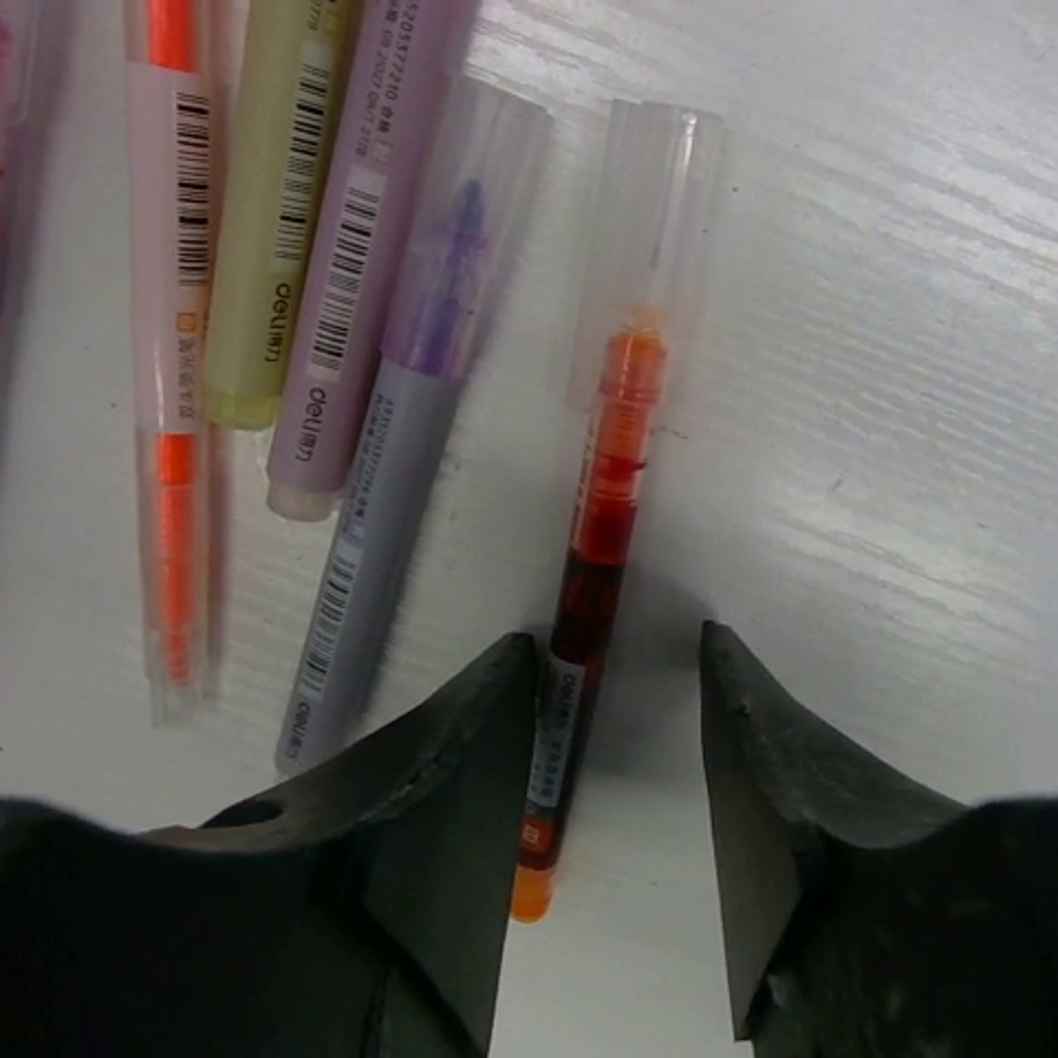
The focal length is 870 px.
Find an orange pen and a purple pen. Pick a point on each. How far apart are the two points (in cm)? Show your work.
Orange pen: at (166, 362), depth ≈ 12.5 cm
Purple pen: at (395, 93), depth ≈ 11.1 cm
Offset across the image ≈ 4.9 cm
Depth offset = 12.5 - 11.1 = 1.4 cm
Total distance = √(offset across the image² + depth offset²) = √(4.9² + 1.4²) = 5.1 cm
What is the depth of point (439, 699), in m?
0.108
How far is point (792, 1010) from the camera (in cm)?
6.3
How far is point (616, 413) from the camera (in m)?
0.132
